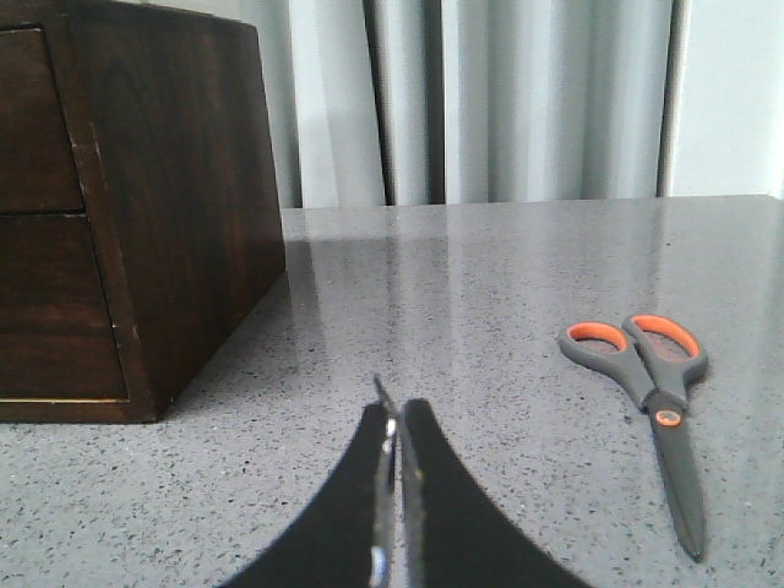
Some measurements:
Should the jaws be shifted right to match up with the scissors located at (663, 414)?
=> yes
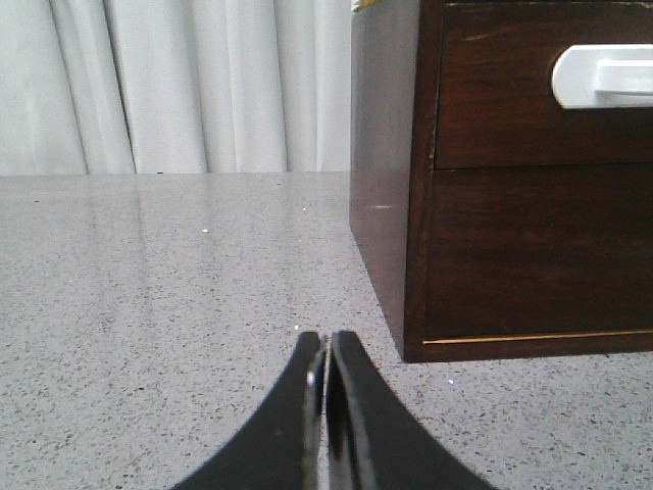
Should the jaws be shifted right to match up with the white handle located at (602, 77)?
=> yes
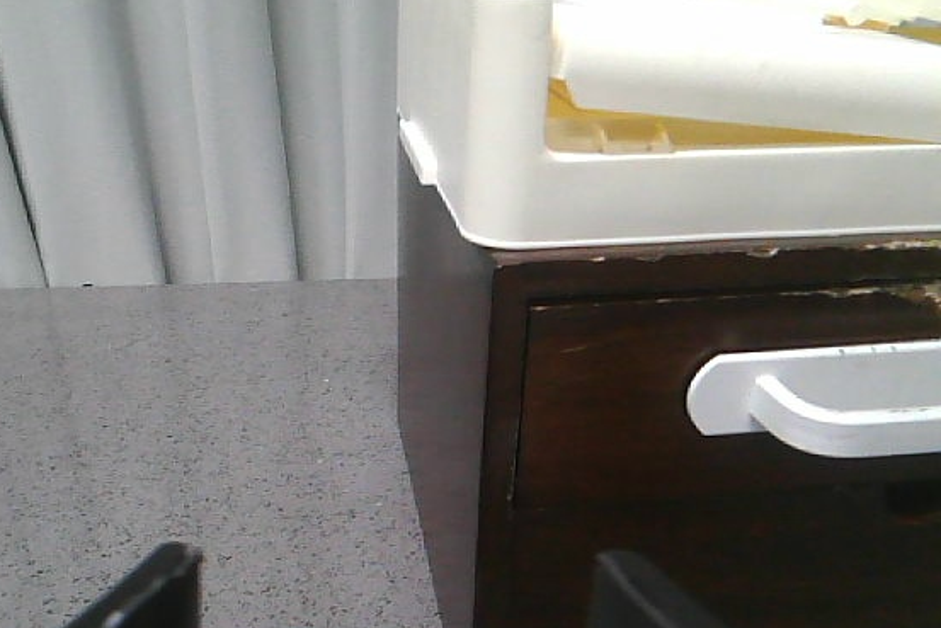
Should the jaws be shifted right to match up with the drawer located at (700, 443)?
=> yes
